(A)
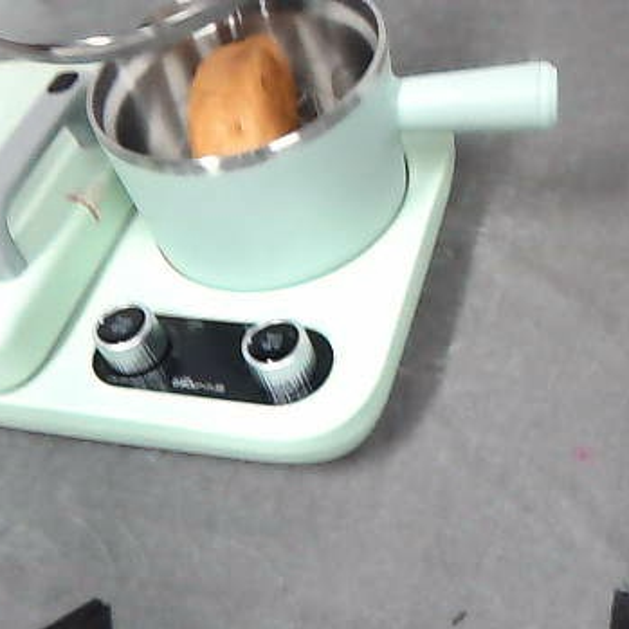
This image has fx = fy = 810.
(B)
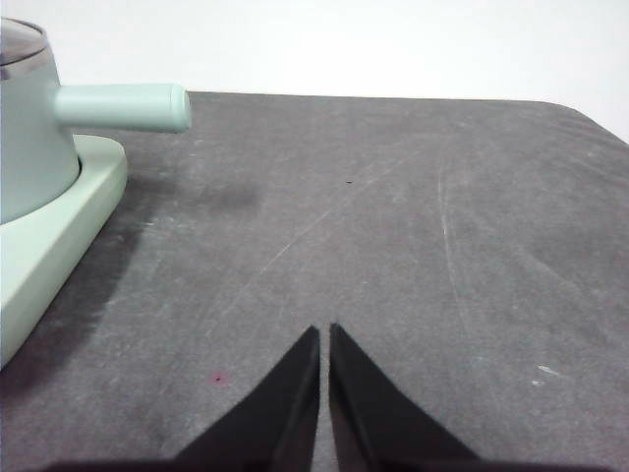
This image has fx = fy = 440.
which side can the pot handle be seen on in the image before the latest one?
right

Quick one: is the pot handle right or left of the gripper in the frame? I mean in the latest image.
left

